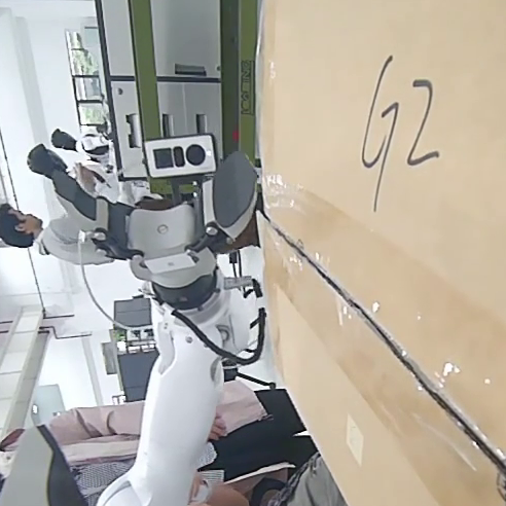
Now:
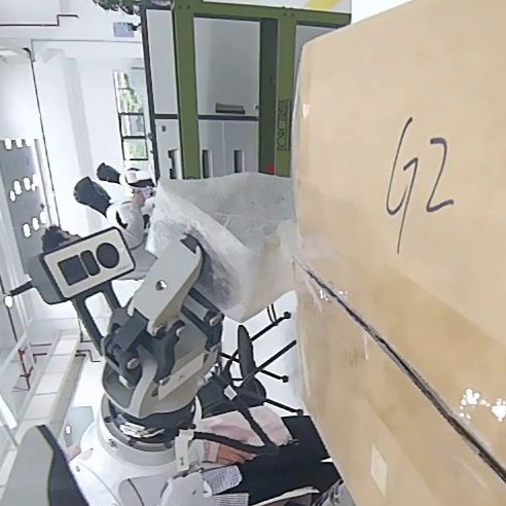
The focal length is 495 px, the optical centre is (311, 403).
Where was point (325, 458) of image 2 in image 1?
[301, 431]
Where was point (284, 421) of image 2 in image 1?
[257, 395]
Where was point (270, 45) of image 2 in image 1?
[232, 2]
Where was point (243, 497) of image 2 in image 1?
[218, 473]
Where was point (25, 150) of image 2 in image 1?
out of view
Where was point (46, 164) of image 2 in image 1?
out of view
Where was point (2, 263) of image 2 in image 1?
out of view
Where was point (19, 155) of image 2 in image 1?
out of view
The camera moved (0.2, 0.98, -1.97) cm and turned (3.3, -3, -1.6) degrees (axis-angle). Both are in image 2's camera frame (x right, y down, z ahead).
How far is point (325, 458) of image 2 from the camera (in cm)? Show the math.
Same point in image 1: (301, 431)
Lens distortion: small
Without the rotation = (301, 431) rotated by (-3.3, 3, 1.6) degrees = (326, 460)
Shift in y = 460 − 458 = 2 px, too small to triangulate
Estimated depth ≈ 143.0 cm
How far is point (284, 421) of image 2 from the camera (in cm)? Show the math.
Same point in image 1: (257, 395)
Lens distortion: small
Without the rotation = (257, 395) rotated by (-3.3, 3, 1.6) degrees = (283, 422)
Shift in x = 283 − 284 = -1 px, too small to triangulate
Estimated depth ≈ 141.7 cm
